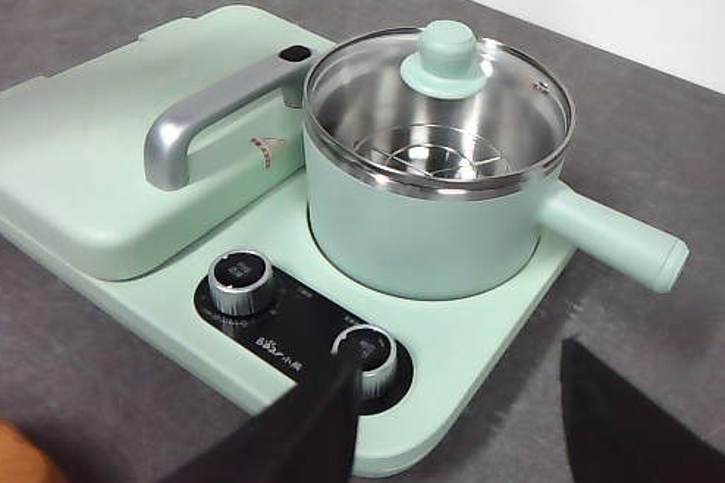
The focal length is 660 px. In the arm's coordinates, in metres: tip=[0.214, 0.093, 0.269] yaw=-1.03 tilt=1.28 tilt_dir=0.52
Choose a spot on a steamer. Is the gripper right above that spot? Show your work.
Steamer: pixel (426, 200)
Where the gripper would land: below the picture
Offset right in the picture ≈ -0.011 m
Offset up in the picture ≈ 0.186 m
Picture right, in the arm's axes = (cos(yaw), sin(yaw)) = (cos(-1.03), sin(-1.03)) = (0.515, -0.857)
Picture up, in the arm's axes = (-sin(yaw), cos(yaw)) = (0.857, 0.515)
Move = offset right × picture right + offset up × picture up = -0.011 × (0.515, -0.857) + 0.186 × (0.857, 0.515) = (0.154, 0.105) m
Target = tip + move = (0.214, 0.093) + (0.154, 0.105) = (0.368, 0.198) m
Distance to move = √(0.154² + 0.105²) = 0.186 m
Lined up (within 0.02 m)? 0.186 ≥ 0.02, so no
